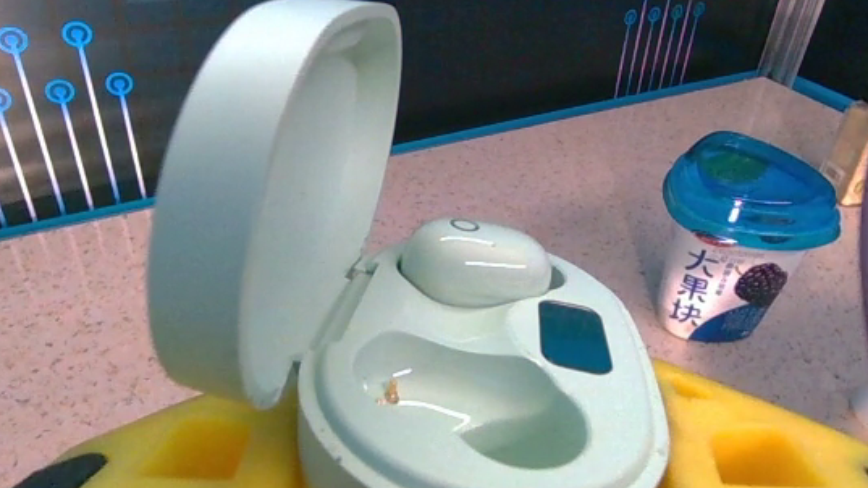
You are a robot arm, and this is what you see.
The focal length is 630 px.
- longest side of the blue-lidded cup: 124 mm.
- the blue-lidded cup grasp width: 84 mm.
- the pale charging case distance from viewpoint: 67 mm.
